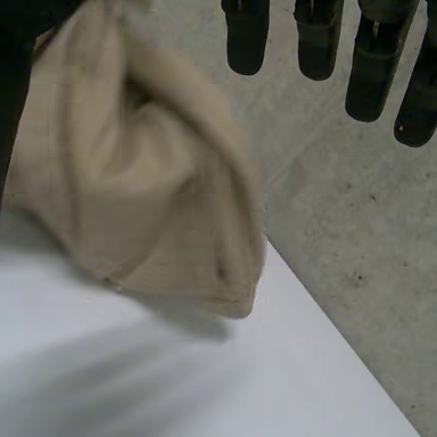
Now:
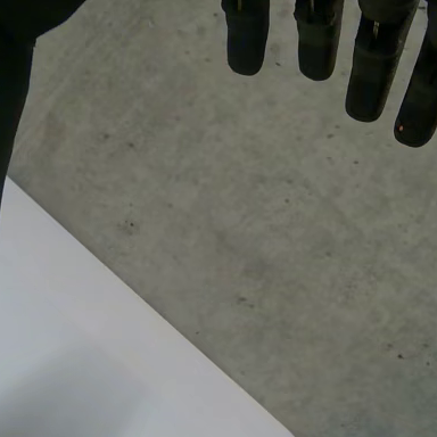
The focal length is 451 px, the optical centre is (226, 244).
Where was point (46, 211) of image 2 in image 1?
[276, 250]
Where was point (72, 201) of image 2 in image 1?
[303, 245]
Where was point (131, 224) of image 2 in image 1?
[359, 277]
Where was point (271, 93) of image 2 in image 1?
out of view
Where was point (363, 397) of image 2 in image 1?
out of view
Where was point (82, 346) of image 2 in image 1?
[305, 395]
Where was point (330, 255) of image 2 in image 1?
out of view
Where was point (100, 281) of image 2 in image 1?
[321, 329]
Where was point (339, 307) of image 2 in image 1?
out of view
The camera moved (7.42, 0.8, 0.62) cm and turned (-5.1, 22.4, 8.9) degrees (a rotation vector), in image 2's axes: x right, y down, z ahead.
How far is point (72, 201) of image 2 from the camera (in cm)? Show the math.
Match in image 1: (303, 245)
Lens distortion: small
Without the rotation = (303, 245) rotated by (5.1, -22.4, -8.9) degrees = (121, 206)
Disparity in x = 121 − 72 = 49 px
Pixels from centre = 121 − 226 = -105 px
Depth = (focal length × move right − pixels from centre × move ahead) ÷ disparity = (451 × 7.42 − (-105) × 0.62) ÷ 49 = (3346.42 − (-65.1)) ÷ 49 = 3411.52 ÷ 49 = 69.6 cm
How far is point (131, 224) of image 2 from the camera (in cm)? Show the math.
Match in image 1: (359, 277)
Lens distortion: small
Without the rotation = (359, 277) rotated by (5.1, -22.4, -8.9) degrees = (180, 229)
Disparity in x = 180 − 131 = 49 px
Pixels from centre = 180 − 226 = -46 px
Depth = (focal length × move right − pixels from centre × move ahead) ÷ disparity = (451 × 7.42 − (-46) × 0.62) ÷ 49 = (3346.42 − (-28.52)) ÷ 49 = 3374.94 ÷ 49 = 68.9 cm
